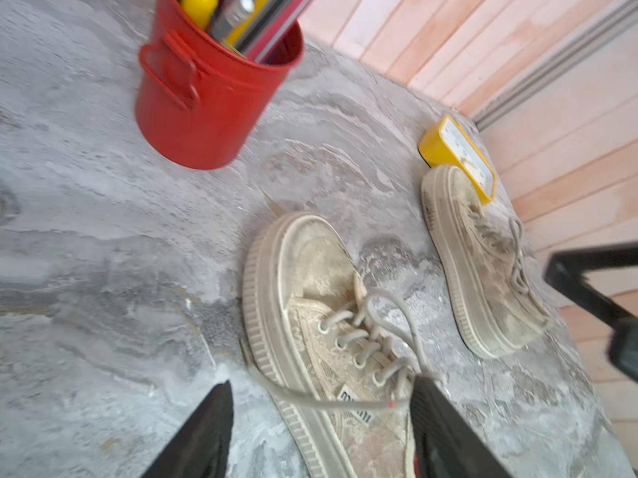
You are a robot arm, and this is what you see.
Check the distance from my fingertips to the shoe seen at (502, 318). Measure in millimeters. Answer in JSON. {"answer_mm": 327}
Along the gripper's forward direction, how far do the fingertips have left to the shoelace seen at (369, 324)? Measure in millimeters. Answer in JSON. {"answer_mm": 103}
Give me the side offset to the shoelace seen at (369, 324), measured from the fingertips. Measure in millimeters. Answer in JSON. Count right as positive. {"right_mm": 33}
